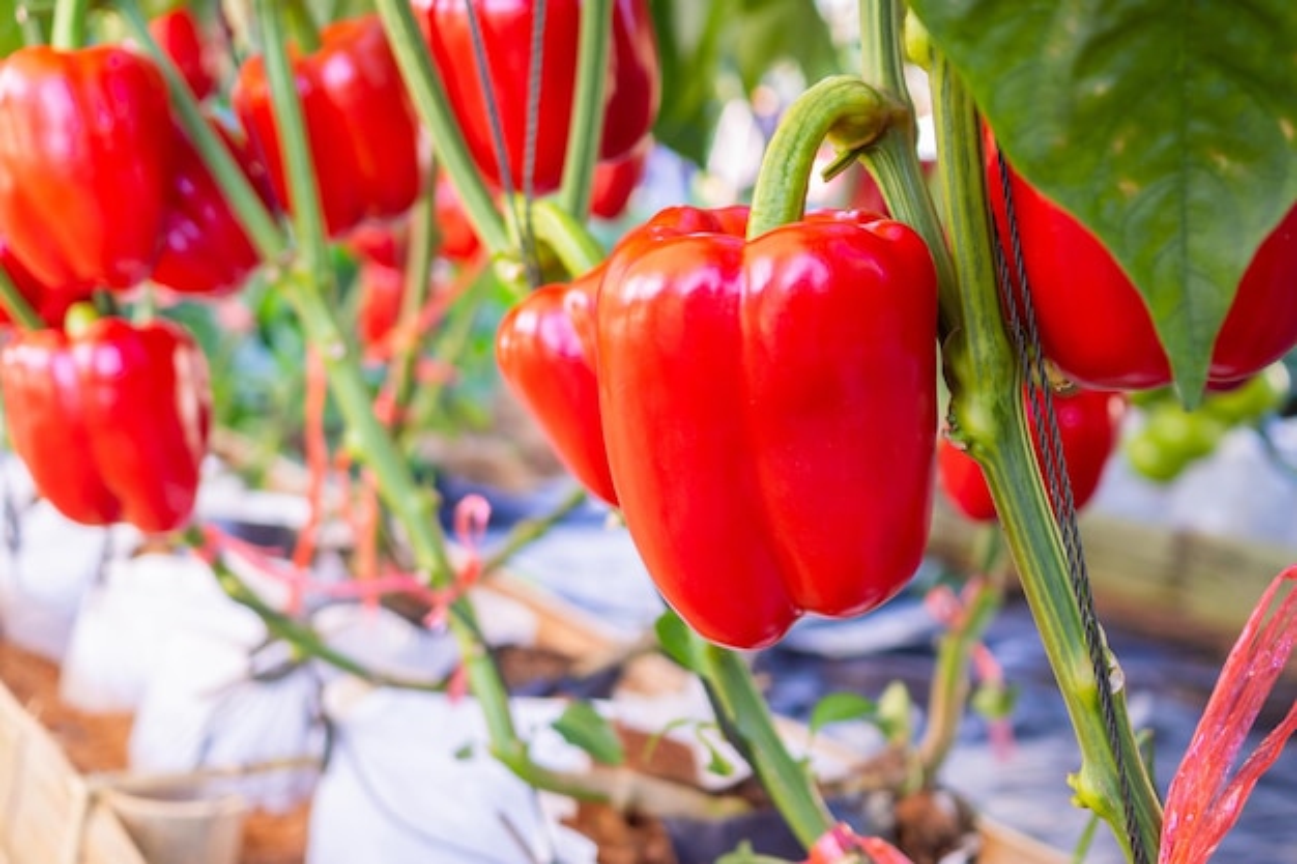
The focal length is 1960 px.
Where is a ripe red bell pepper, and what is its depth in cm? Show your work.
Pixel: (769, 415)
Edges: (761, 237), (777, 639)
Span in the image = √((777 - 761)² + (639 - 237)²) = 402 px
Physical span ≈ 10.5 cm
Depth = focal length × physical span / span in the image = 1960 × 10.5 / 402 = 51.2 cm
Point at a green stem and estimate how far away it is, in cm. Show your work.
Pixel: (763, 742)
Edges: (699, 637), (817, 838)
Span in the image = √((817 - 699)² + (838 - 637)²) = 233 px
Physical span ≈ 7.9 cm
Depth = focal length × physical span / span in the image = 1960 × 7.9 / 233 = 66.5 cm
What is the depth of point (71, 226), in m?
0.743
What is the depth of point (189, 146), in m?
0.801
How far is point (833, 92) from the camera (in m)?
0.499
